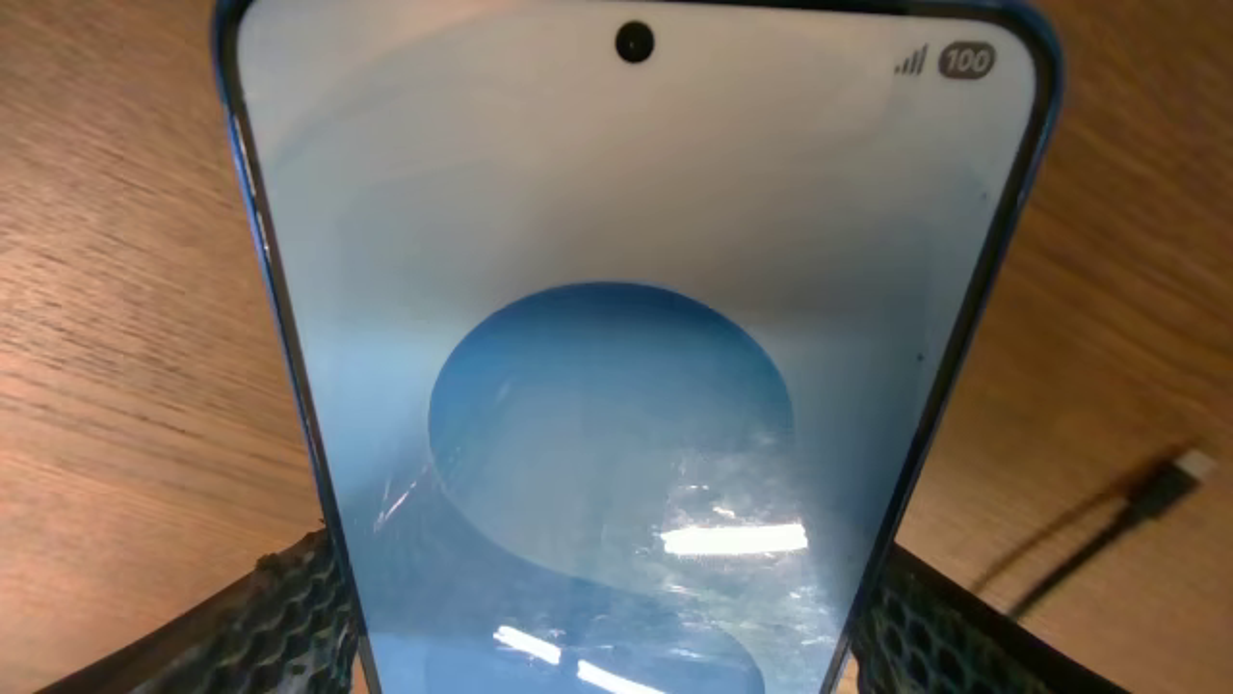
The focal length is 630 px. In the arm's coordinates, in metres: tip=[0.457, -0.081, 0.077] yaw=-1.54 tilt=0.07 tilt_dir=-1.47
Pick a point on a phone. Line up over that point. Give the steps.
Phone: at (636, 214)
Spot straight below the gripper: (611, 569)
Offset right in the image ~ 0.002 m
Offset up in the image ~ 0.056 m
Image right, in the arm's axes = (cos(yaw), sin(yaw)) = (cos(-1.54), sin(-1.54)) = (0.031, -1.000)
Image up, in the arm's axes = (-sin(yaw), cos(yaw)) = (1.000, 0.031)
Move = offset right * image right + offset up * image up = 0.002 * (0.031, -1.000) + 0.056 * (1.000, 0.031) = (0.056, 0.000) m
Target = tip + move = (0.457, -0.081) + (0.056, 0.000) = (0.513, -0.081) m
Distance to move = sqrt(0.056**2 + 0.000**2) = 0.056 m
Lined up before the move (within 0.02 m)? 0.056 >= 0.02, so no
